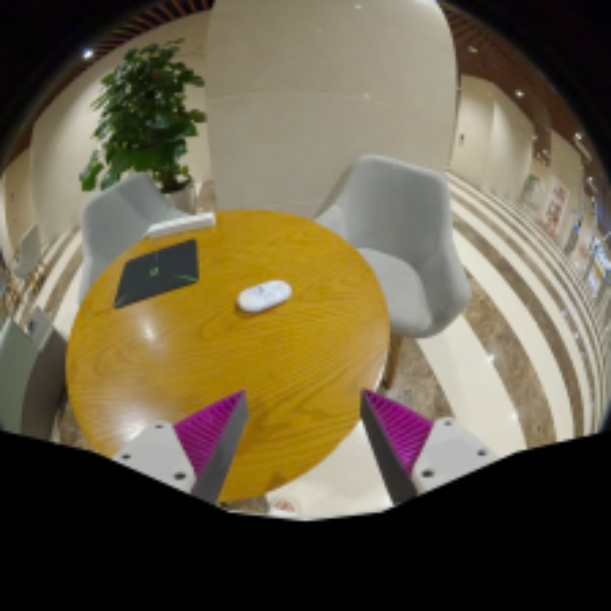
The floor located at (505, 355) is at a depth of 134.9 centimetres.
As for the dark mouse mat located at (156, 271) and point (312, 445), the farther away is the dark mouse mat located at (156, 271).
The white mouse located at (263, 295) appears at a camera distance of 44.8 centimetres.
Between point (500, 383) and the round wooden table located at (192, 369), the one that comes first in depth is the round wooden table located at (192, 369).
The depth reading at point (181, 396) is 32.7 centimetres.
